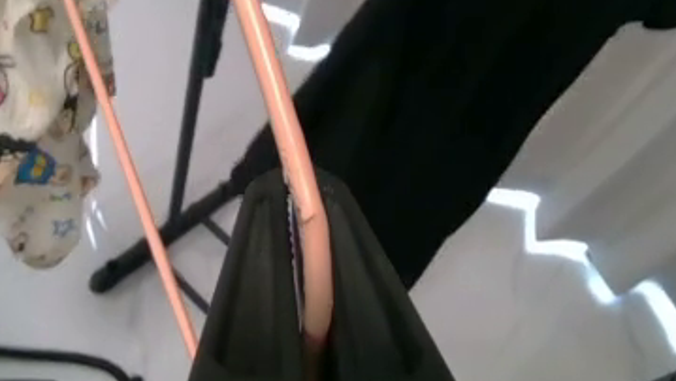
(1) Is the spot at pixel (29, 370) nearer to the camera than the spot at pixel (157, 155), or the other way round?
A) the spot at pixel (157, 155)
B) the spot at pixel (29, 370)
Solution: B
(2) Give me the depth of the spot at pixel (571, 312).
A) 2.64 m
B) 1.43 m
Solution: B
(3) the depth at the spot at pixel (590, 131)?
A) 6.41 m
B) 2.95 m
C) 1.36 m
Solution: C
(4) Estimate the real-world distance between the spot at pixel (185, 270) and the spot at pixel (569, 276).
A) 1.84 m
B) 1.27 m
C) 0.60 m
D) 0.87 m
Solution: D
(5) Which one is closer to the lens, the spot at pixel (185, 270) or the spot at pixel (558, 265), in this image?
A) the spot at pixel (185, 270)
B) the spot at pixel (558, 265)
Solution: A
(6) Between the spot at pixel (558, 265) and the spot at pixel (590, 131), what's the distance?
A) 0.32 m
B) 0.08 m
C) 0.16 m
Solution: A
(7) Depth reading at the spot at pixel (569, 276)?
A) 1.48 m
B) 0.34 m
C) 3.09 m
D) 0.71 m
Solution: A
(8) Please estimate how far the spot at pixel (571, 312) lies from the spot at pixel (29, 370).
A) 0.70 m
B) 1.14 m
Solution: B
